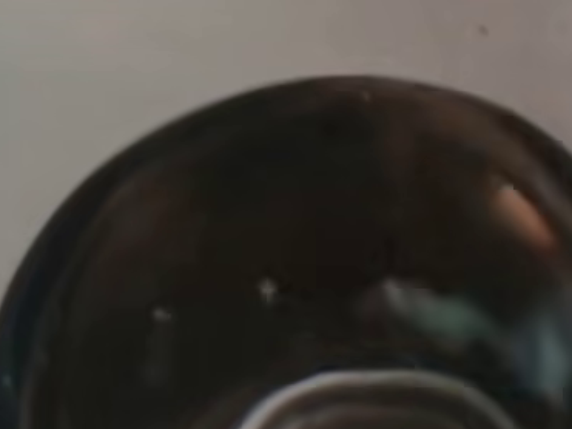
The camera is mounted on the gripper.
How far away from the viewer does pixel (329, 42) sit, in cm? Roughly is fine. 26 centimetres.
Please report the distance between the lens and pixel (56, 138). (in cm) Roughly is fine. 26 centimetres.
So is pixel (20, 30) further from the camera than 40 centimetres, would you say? Nope.
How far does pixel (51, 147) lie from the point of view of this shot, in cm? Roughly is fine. 26 centimetres.
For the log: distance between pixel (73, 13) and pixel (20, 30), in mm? 16 millimetres.
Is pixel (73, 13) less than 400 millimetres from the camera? Yep.
